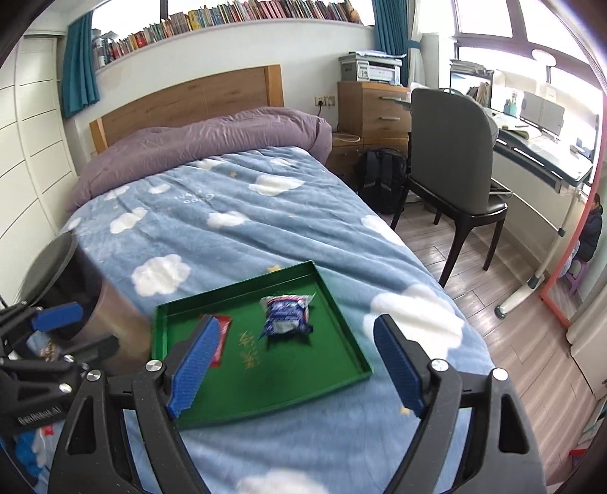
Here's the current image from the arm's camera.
Question: Which lies at the greater depth: the surface at <359, 326> or the surface at <386, 187>?
Answer: surface at <386, 187>

Question: At what distance from the camera does the surface at <398, 437> appear? Measure in cm. Just the number.
Answer: 20.0

Question: From the camera's point of view, is the surface at <258, 120> more than 78 centimeters away?
Answer: Yep

Question: Distance of the surface at <327, 136> from camera < 200 centimeters?
Answer: Yep

